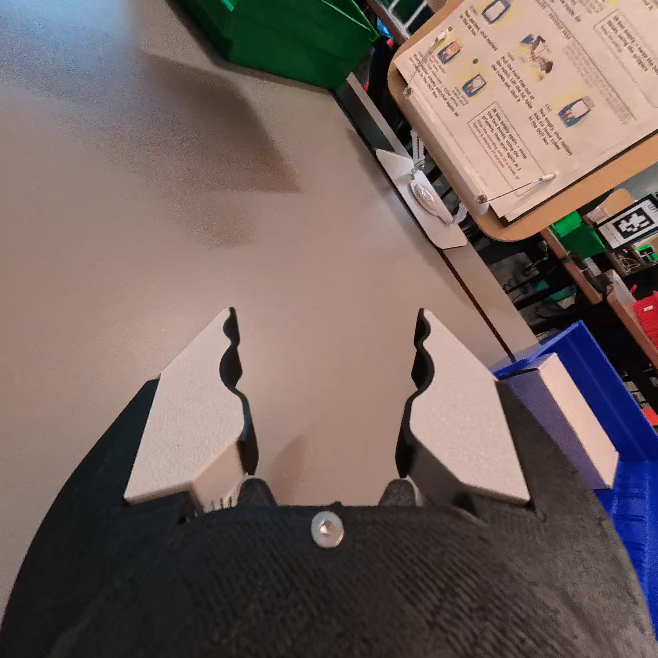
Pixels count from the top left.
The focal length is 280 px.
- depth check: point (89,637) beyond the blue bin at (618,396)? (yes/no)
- no
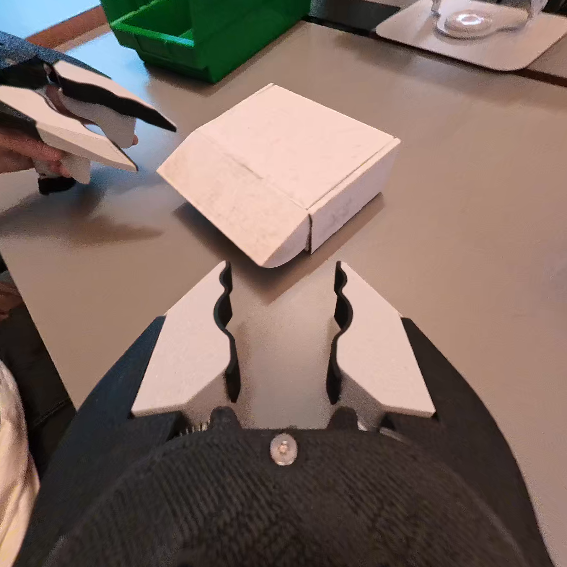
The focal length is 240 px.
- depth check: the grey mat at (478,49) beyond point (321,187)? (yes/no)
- yes
